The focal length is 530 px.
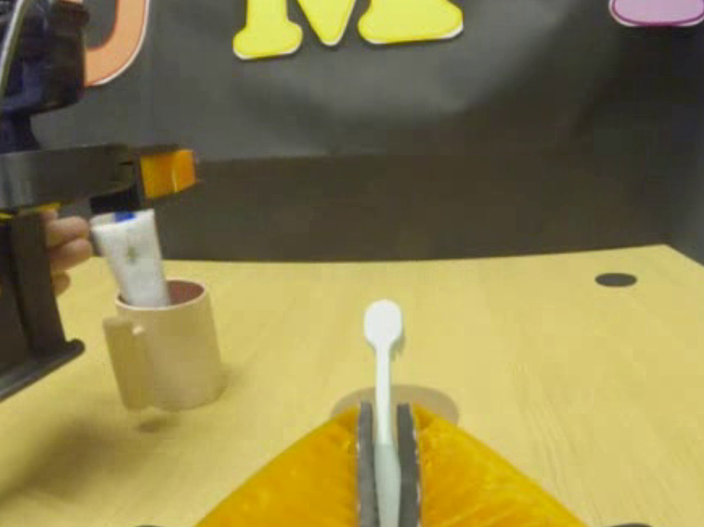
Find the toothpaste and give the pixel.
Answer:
[136, 257]

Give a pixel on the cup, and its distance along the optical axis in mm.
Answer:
(165, 354), 380 mm

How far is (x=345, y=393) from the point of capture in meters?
0.422

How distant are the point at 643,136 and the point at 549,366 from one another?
430 mm

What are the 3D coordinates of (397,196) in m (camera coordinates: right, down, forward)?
(0.066, -0.111, 0.756)

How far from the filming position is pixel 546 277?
655 millimetres

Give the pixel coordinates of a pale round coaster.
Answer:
(437,408)

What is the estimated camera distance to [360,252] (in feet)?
2.668

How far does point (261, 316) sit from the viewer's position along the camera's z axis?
61.3 centimetres

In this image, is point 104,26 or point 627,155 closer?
point 627,155

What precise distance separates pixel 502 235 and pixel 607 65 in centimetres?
32.0

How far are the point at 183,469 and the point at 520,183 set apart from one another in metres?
0.598

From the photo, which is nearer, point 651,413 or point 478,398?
point 651,413

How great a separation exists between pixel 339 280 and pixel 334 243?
10.4cm

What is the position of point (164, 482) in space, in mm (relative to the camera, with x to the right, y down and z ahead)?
(-126, 172, 305)

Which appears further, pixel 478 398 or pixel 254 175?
pixel 254 175

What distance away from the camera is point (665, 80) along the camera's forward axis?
1.896ft

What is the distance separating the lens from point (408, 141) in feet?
2.331

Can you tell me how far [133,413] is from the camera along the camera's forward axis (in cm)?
39.2

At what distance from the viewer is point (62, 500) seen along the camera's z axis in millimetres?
269
